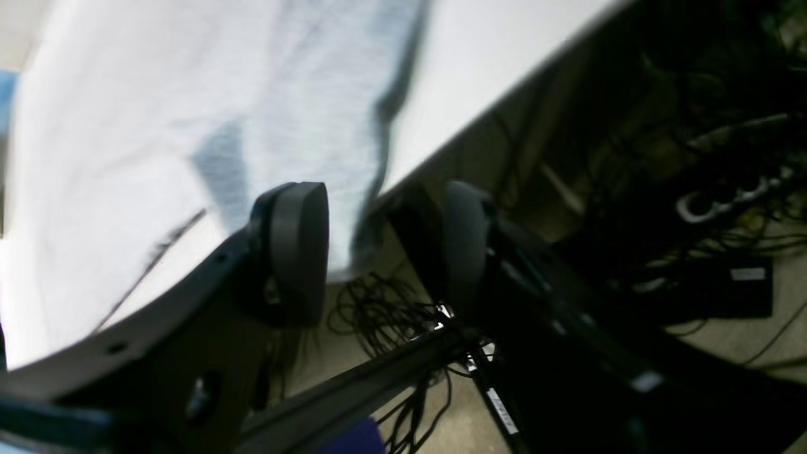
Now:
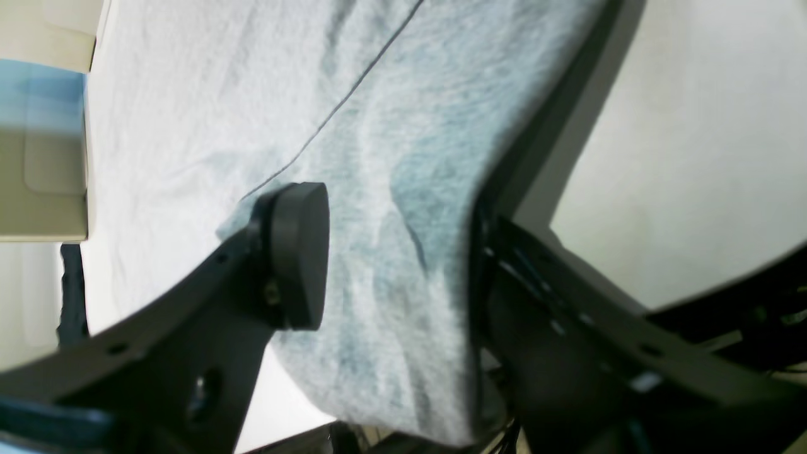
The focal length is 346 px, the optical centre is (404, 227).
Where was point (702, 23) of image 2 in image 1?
[474, 38]
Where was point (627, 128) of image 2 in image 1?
[448, 85]
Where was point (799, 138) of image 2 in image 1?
[506, 84]
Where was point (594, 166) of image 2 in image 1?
[436, 104]
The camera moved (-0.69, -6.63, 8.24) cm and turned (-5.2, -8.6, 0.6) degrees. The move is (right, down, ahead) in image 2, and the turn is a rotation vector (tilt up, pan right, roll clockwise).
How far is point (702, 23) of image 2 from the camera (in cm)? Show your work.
Same point in image 1: (474, 38)
Lens distortion: small
Corrected for the turn = (474, 38) rotated by (5.2, 8.6, -0.6) degrees = (534, -16)
Shift in x = 534 − 702 = -168 px
Pixels from centre = 534 − 404 = 130 px
Depth = (focal length × move right − pixels from centre × move ahead) / shift = (346 × (-0.69) − 130 × 8.24) / (-168) = (-238.74 − 1071.2) / (-168) = -1309.94 / (-168) = 7.8 cm
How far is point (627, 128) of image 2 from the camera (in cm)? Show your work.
Same point in image 1: (448, 85)
Lens distortion: small
Corrected for the turn = (448, 85) rotated by (5.2, 8.6, -0.6) degrees = (504, 41)
Shift in x = 504 − 627 = -123 px
Pixels from centre = 504 − 404 = 100 px
Depth = (focal length × move right − pixels from centre × move ahead) / shift = (346 × (-0.69) − 100 × 8.24) / (-123) = (-238.74 − 824) / (-123) = -1062.74 / (-123) = 8.6 cm
